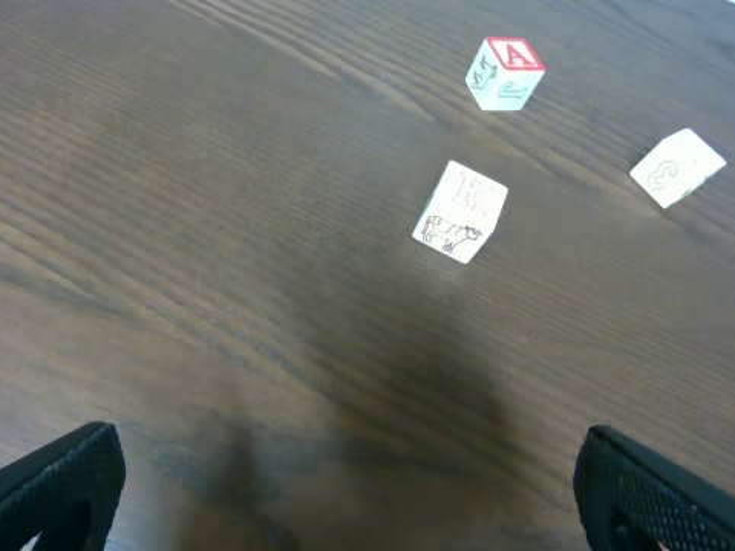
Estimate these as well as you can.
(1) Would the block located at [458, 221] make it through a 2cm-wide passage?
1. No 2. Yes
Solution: 1
